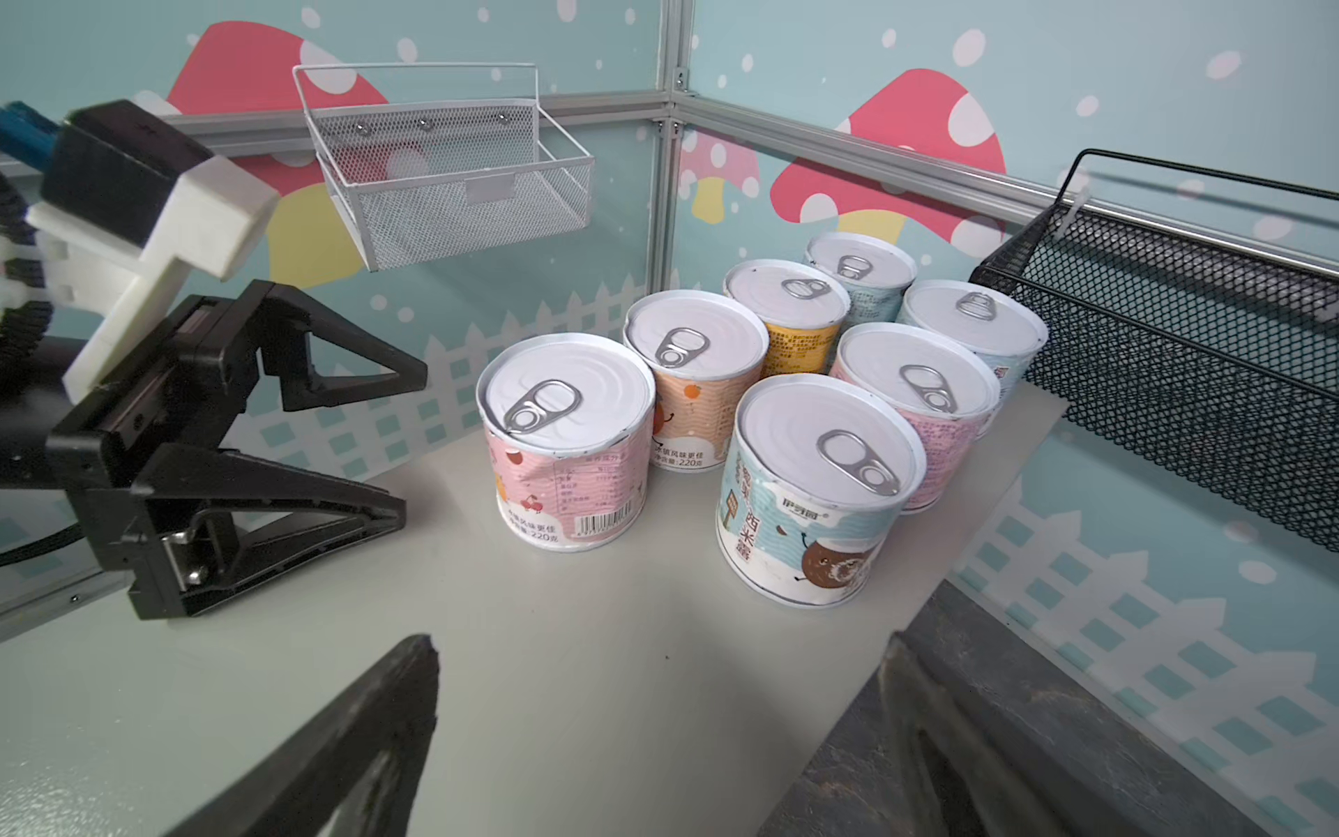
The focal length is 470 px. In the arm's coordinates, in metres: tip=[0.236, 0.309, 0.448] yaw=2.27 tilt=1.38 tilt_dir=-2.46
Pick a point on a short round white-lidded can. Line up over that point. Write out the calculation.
Short round white-lidded can: at (904, 361)
Spot straight below the gripper: (631, 808)
Gap right in the image ≈ 0.129 m
Gap up in the image ≈ 0.152 m
Image right, in the arm's axes = (cos(yaw), sin(yaw)) = (cos(2.27), sin(2.27)) = (-0.644, 0.765)
Image up, in the arm's axes = (-sin(yaw), cos(yaw)) = (-0.765, -0.644)
Move = gap right · image right + gap up · image up = 0.129 · (-0.644, 0.765) + 0.152 · (-0.765, -0.644) = (-0.199, 0.001) m
New position = tip + move = (0.236, 0.309) + (-0.199, 0.001) = (0.037, 0.310) m
Distance to move = √((-0.199)² + 0.001²) = 0.199 m
Lined up before the move (within 0.02 m)? 0.199 ≥ 0.02, so no
